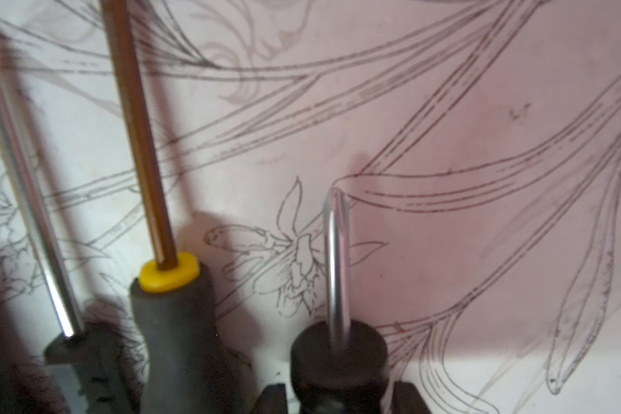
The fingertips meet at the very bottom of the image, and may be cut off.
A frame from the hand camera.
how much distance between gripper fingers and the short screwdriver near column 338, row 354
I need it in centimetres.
1.8 centimeters.

